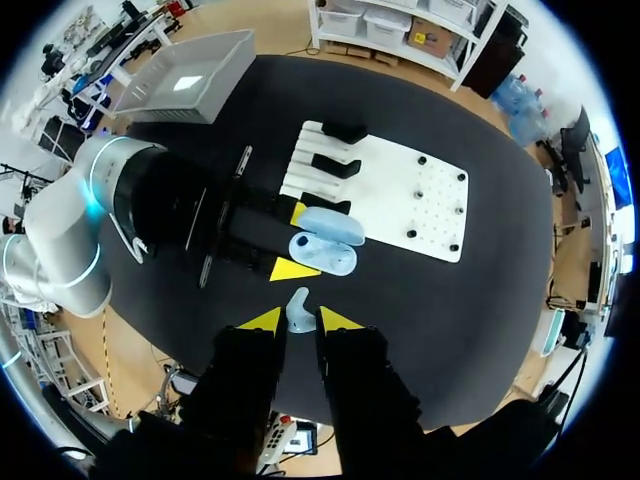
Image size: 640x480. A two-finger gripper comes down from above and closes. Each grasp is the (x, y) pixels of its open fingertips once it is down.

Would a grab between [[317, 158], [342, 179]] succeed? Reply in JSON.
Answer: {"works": false, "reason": "too_narrow"}

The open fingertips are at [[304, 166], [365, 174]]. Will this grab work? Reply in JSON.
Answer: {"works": true}

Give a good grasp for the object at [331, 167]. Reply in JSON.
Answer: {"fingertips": [[331, 182], [338, 157]]}

